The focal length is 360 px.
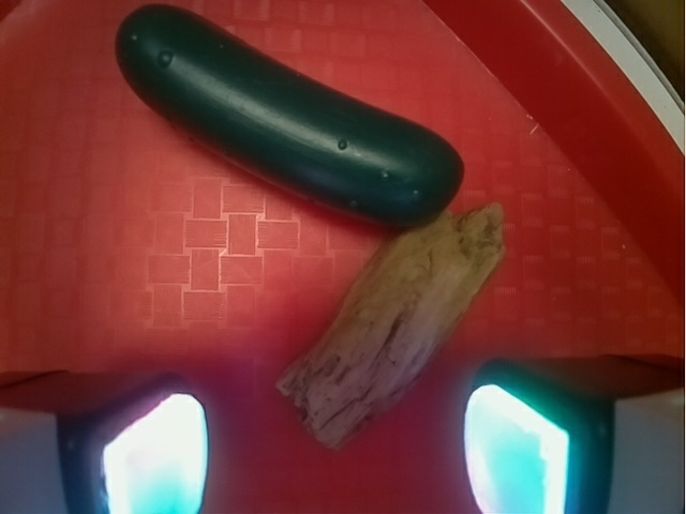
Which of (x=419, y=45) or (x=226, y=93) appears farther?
(x=419, y=45)

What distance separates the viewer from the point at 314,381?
0.073m

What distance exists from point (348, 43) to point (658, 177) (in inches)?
3.52

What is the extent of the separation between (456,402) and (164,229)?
0.280 ft

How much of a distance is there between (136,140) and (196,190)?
20 millimetres

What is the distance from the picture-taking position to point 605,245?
3.85 inches

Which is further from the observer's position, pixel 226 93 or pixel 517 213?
pixel 517 213

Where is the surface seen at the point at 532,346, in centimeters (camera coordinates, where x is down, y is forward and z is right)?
(2.3, 9.3, 5.6)

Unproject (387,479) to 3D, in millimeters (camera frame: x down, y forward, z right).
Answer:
(55, 87, 16)

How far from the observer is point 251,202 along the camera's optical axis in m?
0.088

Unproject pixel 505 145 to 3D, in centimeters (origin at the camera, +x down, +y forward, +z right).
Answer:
(-3.3, 9.6, 5.0)

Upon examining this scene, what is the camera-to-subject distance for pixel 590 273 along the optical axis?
0.097 meters

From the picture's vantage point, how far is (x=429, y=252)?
78mm

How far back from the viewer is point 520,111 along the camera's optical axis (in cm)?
9.7

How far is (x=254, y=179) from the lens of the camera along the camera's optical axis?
0.290 feet

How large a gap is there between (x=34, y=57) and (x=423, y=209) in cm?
10.8

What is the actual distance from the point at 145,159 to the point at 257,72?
0.037 meters

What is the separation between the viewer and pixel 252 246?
87 mm

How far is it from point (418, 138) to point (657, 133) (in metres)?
0.068

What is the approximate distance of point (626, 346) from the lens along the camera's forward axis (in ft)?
0.316
